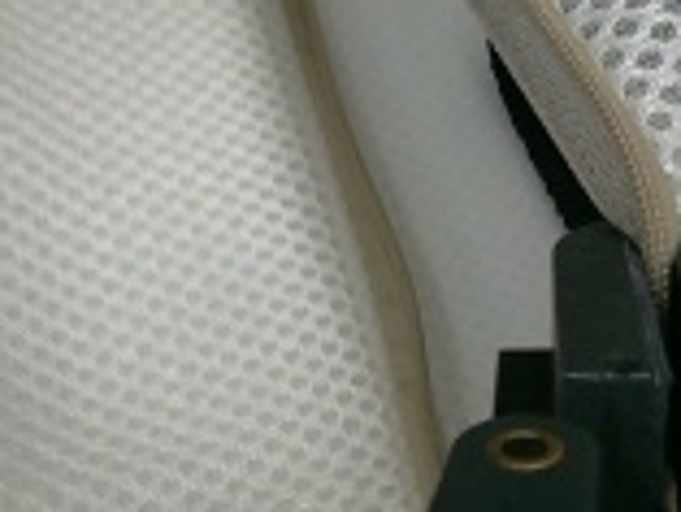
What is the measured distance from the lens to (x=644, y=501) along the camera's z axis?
0.237 ft

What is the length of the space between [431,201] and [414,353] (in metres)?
0.029

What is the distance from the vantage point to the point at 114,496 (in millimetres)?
160

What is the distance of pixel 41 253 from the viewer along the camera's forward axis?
17.4 centimetres

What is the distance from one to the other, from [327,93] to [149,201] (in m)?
0.040

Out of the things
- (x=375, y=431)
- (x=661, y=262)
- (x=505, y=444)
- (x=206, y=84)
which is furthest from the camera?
(x=206, y=84)

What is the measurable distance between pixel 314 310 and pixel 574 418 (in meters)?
0.103

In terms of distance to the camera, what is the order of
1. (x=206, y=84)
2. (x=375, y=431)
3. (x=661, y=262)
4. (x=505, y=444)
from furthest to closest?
(x=206, y=84) → (x=375, y=431) → (x=661, y=262) → (x=505, y=444)

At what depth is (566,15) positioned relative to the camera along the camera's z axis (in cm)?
11.0

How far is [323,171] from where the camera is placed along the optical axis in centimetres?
18.6

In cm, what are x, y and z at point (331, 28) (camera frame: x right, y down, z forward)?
(-0.1, -4.6, 19.5)

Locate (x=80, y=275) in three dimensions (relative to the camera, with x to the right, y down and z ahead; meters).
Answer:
(-0.042, 0.003, 0.174)

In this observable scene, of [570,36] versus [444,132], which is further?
[444,132]

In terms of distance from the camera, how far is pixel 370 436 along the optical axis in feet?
0.543

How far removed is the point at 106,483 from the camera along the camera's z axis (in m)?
0.161

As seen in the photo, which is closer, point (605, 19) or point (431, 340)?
point (605, 19)

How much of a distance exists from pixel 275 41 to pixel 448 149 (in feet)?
0.138

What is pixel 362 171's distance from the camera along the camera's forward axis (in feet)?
0.617

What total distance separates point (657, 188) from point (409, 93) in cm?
9.4

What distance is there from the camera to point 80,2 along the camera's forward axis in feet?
0.643

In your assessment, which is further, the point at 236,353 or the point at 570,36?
the point at 236,353

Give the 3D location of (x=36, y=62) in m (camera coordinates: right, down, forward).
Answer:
(-0.054, -0.036, 0.190)

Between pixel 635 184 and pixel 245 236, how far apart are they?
3.68 inches
